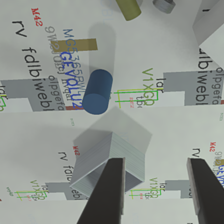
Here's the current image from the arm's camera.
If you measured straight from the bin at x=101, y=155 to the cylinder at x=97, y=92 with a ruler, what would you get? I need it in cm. 13.2 cm.
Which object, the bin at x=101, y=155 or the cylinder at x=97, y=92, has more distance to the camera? The bin.
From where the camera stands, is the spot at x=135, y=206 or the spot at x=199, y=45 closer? The spot at x=199, y=45.
